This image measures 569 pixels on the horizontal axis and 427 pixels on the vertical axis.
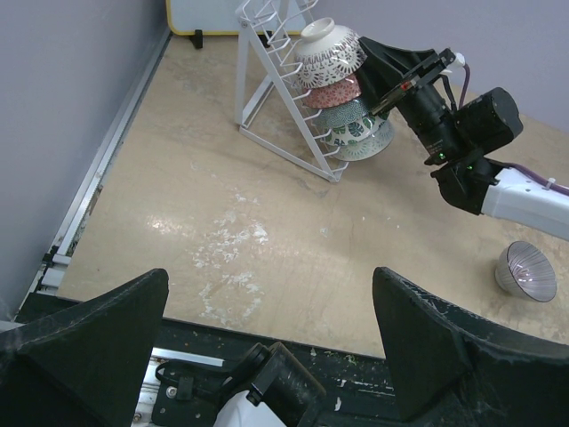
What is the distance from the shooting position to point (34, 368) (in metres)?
0.070

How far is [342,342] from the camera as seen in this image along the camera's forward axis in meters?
0.503

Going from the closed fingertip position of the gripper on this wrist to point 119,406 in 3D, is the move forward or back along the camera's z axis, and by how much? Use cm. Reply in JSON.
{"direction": "back", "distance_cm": 4.3}

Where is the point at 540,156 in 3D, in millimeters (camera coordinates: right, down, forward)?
(662, -159, 898)

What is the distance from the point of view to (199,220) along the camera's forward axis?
508mm

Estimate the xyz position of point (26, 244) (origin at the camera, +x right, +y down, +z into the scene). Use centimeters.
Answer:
(-30.9, 3.2, 40.2)

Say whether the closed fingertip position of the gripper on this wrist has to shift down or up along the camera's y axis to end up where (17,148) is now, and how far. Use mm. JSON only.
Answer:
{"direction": "up", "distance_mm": 94}

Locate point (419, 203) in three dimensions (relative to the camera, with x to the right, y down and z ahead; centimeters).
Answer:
(25.4, -2.6, 67.3)

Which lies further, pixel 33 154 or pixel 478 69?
pixel 478 69

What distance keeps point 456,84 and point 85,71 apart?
2.810 ft

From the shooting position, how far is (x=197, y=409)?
1.318 ft

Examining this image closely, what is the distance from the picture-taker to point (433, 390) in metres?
0.088

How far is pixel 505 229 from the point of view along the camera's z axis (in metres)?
0.726

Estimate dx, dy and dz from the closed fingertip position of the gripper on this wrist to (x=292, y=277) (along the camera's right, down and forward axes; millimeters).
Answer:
(14, 66, 372)

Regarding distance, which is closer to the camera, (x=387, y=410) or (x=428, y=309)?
(x=428, y=309)

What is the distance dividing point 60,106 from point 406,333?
1.490 ft

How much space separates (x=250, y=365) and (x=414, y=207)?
1.519 feet

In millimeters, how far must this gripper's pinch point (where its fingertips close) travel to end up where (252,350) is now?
219

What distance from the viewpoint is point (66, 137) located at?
433 millimetres

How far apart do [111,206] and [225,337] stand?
0.777ft

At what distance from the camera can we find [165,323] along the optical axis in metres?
0.440

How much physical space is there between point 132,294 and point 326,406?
0.420 metres

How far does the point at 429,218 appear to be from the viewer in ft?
2.185

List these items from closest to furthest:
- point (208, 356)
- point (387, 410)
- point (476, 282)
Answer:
point (208, 356) < point (387, 410) < point (476, 282)

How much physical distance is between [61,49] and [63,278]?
10.42 inches

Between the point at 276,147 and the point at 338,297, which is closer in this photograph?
the point at 338,297

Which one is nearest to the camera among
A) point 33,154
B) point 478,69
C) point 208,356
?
point 33,154
